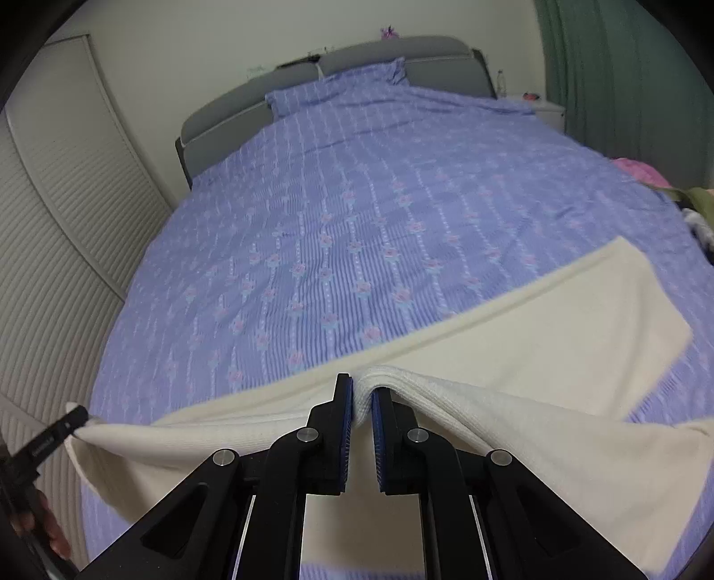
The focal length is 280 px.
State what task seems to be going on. Folding or spreading out a cream-colored cloth item
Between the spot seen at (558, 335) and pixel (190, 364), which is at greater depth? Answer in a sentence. When the spot seen at (558, 335) and pixel (190, 364) are compared by camera distance, the farther is pixel (190, 364).
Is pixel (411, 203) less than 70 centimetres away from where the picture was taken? yes
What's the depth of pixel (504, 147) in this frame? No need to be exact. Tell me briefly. The camera sees pixel (504, 147) at a depth of 60 centimetres.
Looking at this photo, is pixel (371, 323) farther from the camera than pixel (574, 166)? no
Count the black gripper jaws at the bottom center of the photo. Two jaws
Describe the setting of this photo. It is a bedroom, with a large bed under a purple striped, flowered cover.
